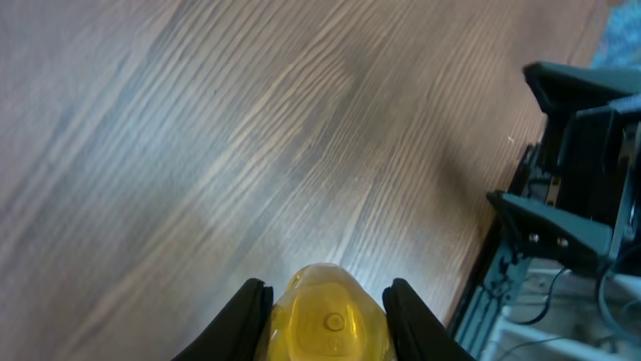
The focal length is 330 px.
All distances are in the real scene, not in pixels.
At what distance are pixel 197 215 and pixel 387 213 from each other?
0.221m

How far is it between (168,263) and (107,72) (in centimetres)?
18.2

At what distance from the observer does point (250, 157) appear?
0.341m

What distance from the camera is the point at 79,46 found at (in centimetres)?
28.5

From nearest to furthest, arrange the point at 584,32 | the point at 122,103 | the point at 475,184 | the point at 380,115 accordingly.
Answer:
the point at 122,103
the point at 380,115
the point at 475,184
the point at 584,32

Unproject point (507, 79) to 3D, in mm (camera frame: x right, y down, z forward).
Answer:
(296, -162, 515)

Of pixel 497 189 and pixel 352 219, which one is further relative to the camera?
pixel 497 189

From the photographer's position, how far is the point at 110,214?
286mm

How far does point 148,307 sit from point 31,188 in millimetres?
139

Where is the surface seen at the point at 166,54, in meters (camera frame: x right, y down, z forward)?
(-0.150, -0.123, 0.313)

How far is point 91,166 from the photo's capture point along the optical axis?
0.283 meters

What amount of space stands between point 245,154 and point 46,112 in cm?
17.0

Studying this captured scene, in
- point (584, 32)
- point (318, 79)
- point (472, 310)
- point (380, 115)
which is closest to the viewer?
point (318, 79)

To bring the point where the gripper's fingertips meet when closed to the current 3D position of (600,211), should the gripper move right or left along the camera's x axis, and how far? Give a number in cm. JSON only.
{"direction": "right", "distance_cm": 20.4}

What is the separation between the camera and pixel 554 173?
0.277 metres

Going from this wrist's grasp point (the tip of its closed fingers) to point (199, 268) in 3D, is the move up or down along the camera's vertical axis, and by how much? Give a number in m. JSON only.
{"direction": "down", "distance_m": 0.050}

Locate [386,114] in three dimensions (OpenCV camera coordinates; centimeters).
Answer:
(8.2, -8.5, 41.4)

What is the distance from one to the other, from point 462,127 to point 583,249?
27.6 centimetres

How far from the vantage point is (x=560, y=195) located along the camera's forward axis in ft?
0.885

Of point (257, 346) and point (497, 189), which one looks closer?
point (257, 346)

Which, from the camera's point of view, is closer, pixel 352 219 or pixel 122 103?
pixel 122 103

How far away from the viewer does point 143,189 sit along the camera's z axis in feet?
0.980

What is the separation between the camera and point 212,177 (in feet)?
1.063

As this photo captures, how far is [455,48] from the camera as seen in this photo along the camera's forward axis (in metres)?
0.471

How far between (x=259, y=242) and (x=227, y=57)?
0.638 feet

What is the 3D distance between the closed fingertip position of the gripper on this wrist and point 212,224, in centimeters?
25.0

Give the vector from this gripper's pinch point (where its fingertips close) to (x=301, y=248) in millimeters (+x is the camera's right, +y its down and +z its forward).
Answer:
(-21, 40, 262)
